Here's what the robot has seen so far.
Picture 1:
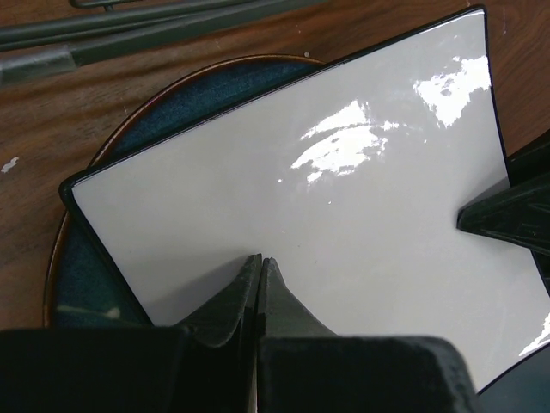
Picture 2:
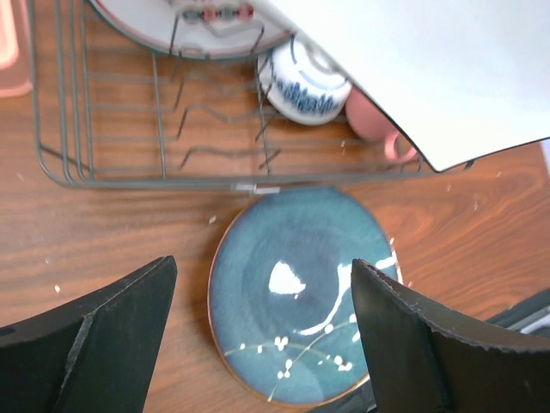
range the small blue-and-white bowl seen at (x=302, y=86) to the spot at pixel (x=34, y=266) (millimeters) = 303
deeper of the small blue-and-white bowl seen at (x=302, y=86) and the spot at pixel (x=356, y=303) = small blue-and-white bowl seen at (x=302, y=86)
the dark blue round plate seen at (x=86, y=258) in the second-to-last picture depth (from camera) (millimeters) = 145
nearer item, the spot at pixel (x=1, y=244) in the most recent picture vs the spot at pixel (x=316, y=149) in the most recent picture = spot at pixel (x=1, y=244) in the most recent picture
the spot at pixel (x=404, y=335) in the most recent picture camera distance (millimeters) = 87
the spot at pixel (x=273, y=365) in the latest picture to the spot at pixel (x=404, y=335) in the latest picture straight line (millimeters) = 254
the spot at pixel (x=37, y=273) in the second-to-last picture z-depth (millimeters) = 155
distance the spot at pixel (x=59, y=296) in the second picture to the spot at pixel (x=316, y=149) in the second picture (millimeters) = 311
